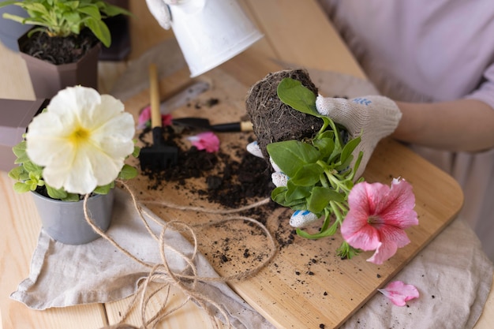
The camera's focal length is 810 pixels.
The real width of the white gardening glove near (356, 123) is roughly 8.5 centimetres.
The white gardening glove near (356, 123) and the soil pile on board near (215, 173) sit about 17.8 centimetres from each other.
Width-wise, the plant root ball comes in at 7.3 centimetres.
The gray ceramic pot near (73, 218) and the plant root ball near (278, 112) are 23.3 centimetres apart.
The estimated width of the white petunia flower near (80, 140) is 9.1 centimetres.
